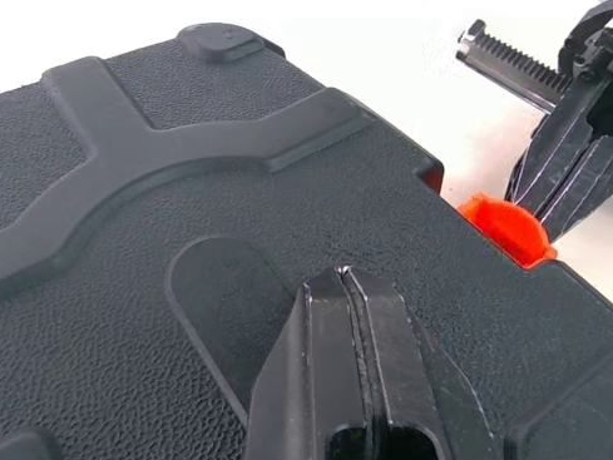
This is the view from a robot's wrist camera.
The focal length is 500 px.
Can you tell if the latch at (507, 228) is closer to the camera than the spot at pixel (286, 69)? yes
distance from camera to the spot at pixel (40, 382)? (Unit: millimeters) 92 millimeters
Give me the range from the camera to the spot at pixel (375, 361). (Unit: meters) 0.064 meters
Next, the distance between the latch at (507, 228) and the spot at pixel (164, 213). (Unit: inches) 3.6 inches
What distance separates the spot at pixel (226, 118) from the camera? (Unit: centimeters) 15.1 centimeters
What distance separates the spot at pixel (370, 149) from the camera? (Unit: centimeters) 14.3 centimeters
